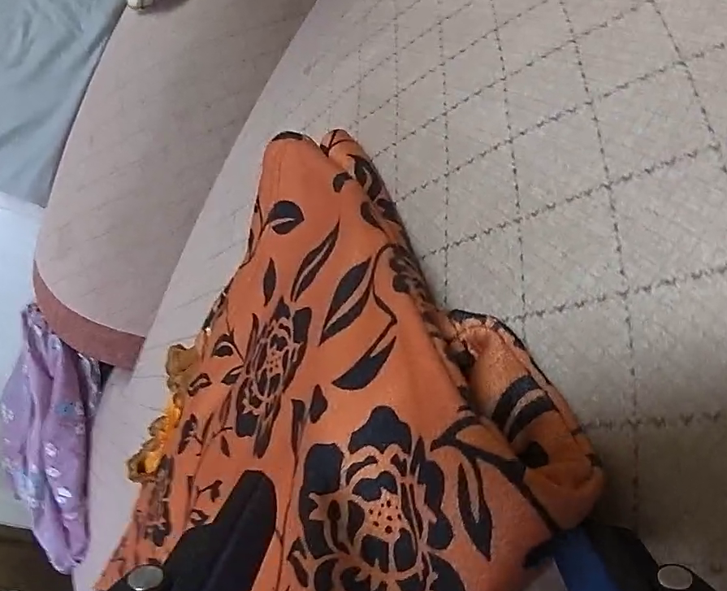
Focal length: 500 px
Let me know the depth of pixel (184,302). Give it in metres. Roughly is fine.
0.49

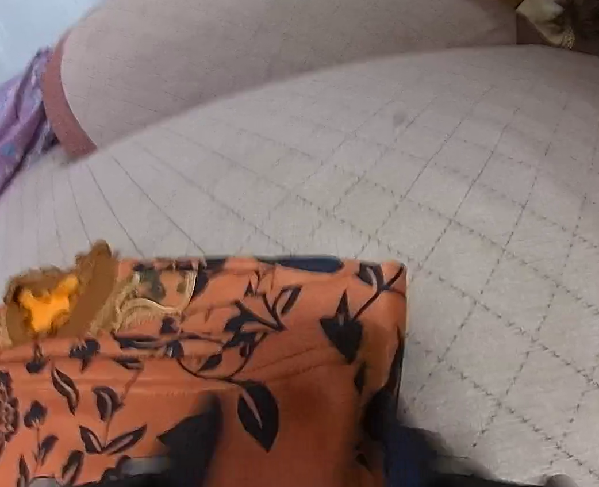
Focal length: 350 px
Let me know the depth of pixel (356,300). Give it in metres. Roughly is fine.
0.16

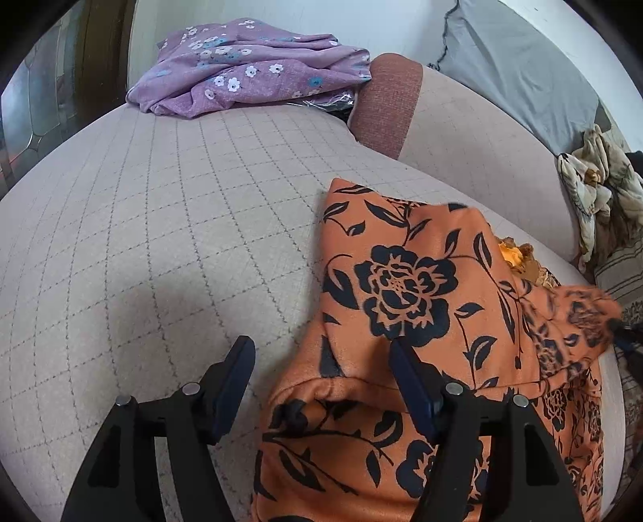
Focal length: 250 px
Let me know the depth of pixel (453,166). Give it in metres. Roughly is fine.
0.37

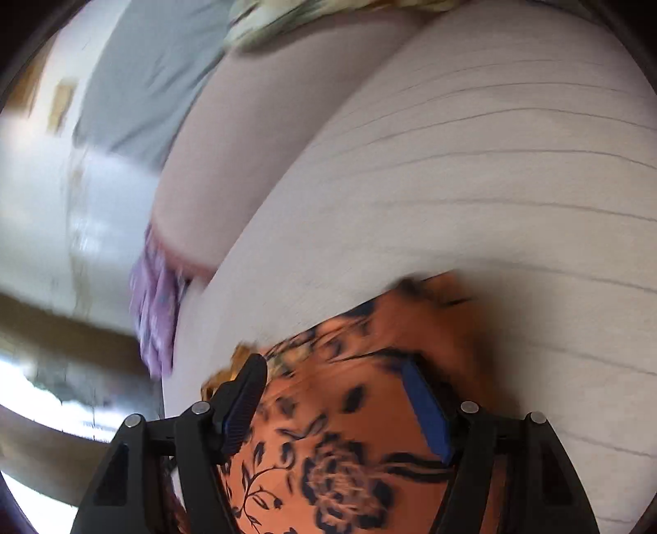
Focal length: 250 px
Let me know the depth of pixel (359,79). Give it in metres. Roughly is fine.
0.27

